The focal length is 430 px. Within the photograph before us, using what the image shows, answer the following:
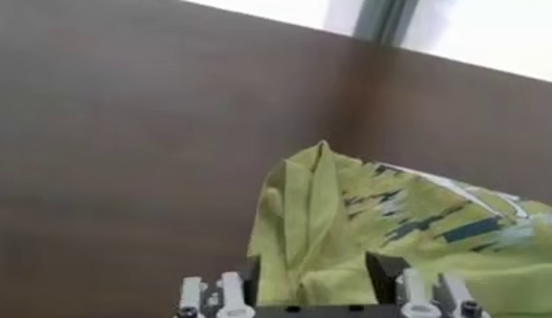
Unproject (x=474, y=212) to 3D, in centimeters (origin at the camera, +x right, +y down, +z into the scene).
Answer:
(15.7, 4.2, 33.1)

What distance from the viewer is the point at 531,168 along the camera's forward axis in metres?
0.461

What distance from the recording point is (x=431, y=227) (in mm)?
326

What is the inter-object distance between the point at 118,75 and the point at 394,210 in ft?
0.985

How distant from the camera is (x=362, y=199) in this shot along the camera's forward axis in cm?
34.6

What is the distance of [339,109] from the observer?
1.552 ft

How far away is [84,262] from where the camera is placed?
0.938 ft

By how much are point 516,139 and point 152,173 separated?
41.5 centimetres

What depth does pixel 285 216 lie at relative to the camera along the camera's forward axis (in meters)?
0.314

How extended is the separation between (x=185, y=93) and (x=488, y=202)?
30.1cm

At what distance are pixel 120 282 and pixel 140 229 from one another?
43mm

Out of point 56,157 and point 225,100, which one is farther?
point 225,100

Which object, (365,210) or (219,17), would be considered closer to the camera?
(365,210)

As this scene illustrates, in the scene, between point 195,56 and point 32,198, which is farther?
point 195,56

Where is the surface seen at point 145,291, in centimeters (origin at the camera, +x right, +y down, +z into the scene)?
(-8.3, 8.4, 27.8)

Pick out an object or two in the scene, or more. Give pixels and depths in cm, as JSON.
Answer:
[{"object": "cloth", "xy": [313, 229], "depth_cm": 30.6}]

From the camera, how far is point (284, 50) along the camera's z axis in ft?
1.781

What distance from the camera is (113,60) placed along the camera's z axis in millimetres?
459
